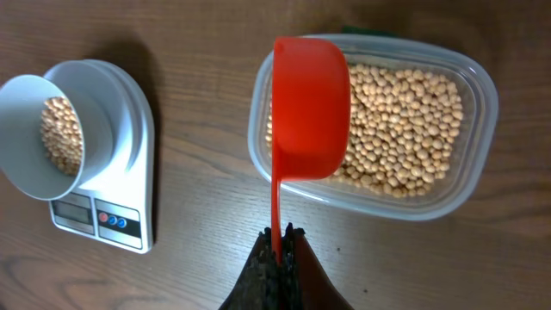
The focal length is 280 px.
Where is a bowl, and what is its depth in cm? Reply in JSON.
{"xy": [33, 173], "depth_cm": 29.1}
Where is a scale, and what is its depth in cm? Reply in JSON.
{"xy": [102, 211], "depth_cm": 33.9}
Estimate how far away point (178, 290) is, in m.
0.350
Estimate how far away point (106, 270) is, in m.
0.379
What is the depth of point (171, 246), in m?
0.342
